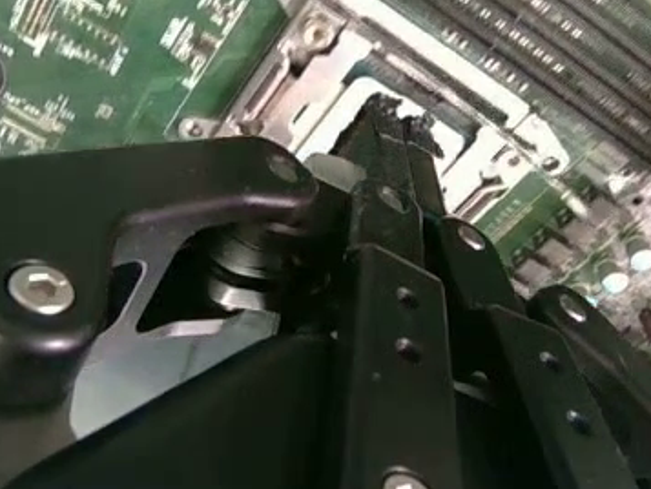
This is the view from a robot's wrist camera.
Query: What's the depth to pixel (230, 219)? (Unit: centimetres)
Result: Approximately 10.0 cm.
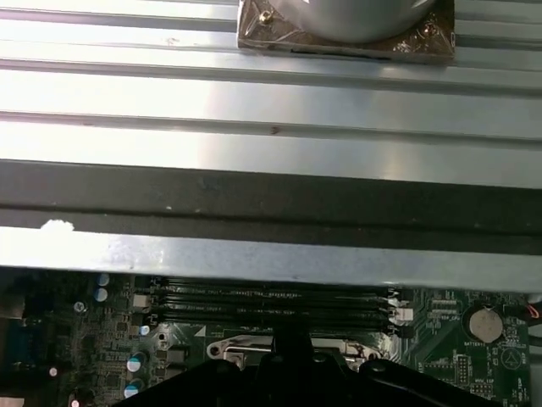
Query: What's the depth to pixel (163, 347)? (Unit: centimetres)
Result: Approximately 19.6 cm.
